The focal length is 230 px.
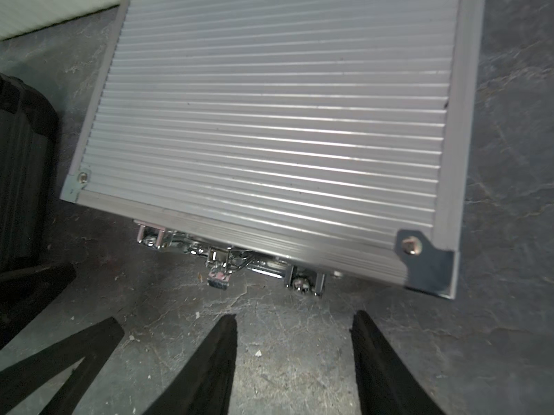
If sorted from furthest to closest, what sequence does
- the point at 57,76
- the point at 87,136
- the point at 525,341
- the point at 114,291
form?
the point at 57,76 → the point at 114,291 → the point at 87,136 → the point at 525,341

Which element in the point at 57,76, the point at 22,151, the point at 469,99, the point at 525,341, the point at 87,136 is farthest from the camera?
the point at 57,76

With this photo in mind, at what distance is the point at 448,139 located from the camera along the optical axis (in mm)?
84

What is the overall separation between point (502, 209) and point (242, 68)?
16.1cm

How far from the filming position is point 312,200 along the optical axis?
0.099 meters

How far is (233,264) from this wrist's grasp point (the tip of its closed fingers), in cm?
5.1

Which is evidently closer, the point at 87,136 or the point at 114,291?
the point at 87,136

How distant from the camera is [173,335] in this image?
0.184 meters

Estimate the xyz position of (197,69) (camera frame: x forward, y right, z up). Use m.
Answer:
(0.136, -0.046, 0.075)

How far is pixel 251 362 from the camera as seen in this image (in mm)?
160

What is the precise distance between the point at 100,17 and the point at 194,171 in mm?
302

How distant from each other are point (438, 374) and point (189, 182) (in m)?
0.164

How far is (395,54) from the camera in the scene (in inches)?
3.84

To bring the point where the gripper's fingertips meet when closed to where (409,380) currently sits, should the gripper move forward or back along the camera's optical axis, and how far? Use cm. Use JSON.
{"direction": "back", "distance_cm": 3.5}

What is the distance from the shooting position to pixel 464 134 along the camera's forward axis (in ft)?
0.270

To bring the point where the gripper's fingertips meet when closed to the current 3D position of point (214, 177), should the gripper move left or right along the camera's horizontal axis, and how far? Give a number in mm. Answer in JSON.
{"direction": "left", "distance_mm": 38}

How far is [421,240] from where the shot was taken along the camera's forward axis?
0.082m

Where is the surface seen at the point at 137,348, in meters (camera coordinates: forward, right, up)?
(0.194, -0.110, -0.104)

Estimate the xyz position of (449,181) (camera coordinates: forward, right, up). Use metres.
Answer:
(0.081, 0.064, 0.009)

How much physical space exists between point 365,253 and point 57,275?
0.717ft

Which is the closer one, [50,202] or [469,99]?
[469,99]

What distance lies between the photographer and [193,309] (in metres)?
0.182

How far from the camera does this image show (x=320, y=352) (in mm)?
146

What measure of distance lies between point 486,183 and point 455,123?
70mm

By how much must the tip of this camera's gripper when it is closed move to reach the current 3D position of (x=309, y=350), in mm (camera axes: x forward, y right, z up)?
(52, 14, -36)

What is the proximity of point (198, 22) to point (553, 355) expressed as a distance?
0.833 feet

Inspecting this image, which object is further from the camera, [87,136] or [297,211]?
[87,136]
